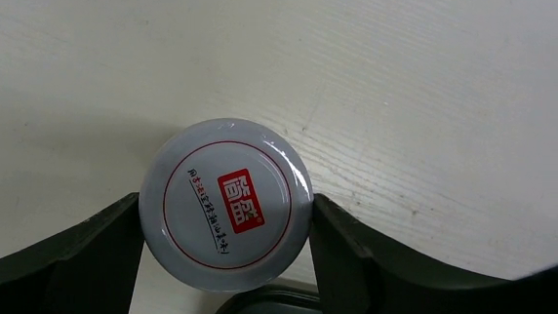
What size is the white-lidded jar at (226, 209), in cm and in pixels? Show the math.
True span ≈ 5.9 cm
Opposite edges: (226, 119), (226, 291)
Span in pixels = 291 - 119 = 172 px
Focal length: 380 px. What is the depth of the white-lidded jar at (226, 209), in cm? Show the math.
Distance from the camera = focal length × true span / span in pixels = 380 × 5.9 / 172 = 13.0 cm
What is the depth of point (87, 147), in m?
0.215
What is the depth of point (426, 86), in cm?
24.7
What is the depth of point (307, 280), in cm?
23.6
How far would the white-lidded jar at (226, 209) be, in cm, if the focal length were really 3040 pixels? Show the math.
Distance from the camera = focal length × true span / span in pixels = 3040 × 5.9 / 172 = 104.3 cm
